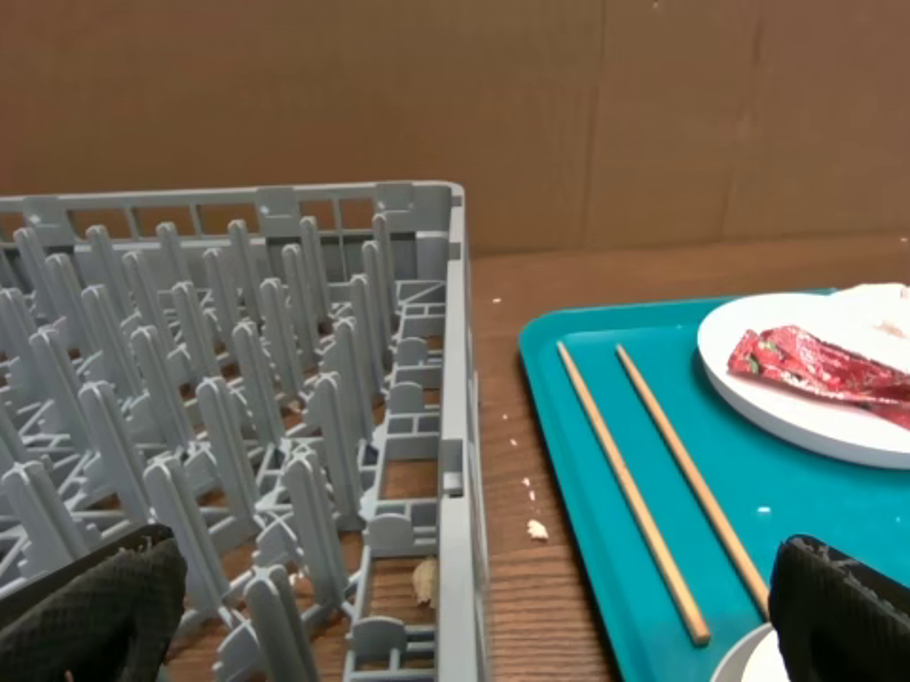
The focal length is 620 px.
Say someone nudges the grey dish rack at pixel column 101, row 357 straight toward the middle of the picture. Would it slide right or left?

right

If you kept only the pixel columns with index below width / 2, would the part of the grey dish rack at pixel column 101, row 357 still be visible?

yes

